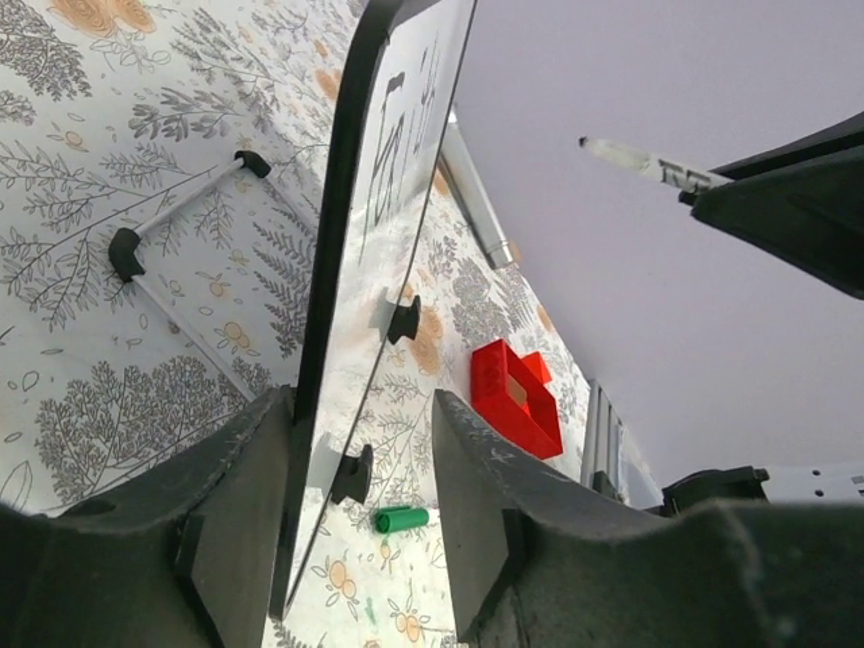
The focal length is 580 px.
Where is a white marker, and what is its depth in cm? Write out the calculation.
Position in the image: (644, 162)
Edges: (580, 143), (714, 187)
Size in the image = √((714 - 580)² + (187 - 143)²) = 141 px
Physical size ≈ 6.1 cm
Depth = focal length · physical size / size in the image = 580 · 6.1 / 141 = 25.1 cm
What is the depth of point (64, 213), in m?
0.249
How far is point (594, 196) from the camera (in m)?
0.752
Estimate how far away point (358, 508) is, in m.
0.317
